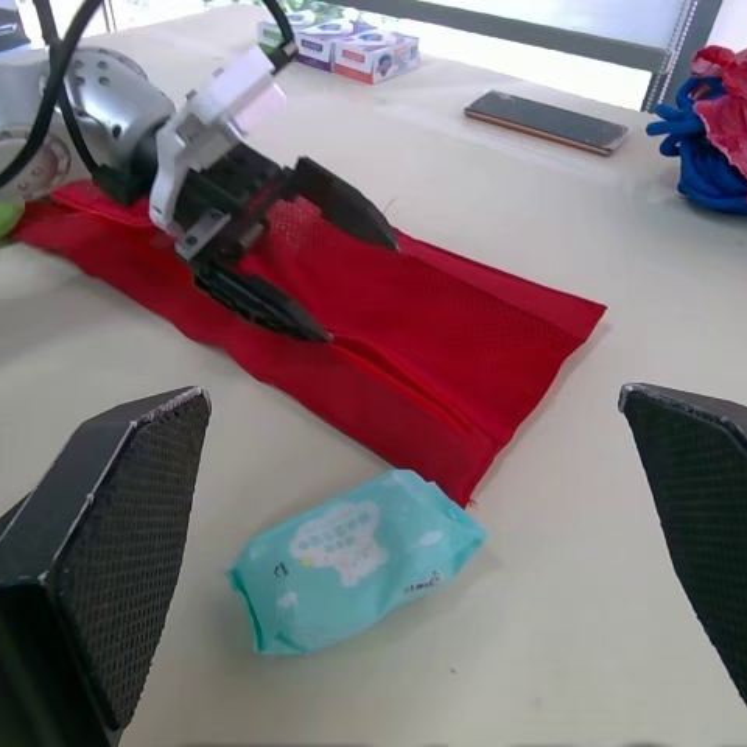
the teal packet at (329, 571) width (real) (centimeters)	5
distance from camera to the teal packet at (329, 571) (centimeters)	24
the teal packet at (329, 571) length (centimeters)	9
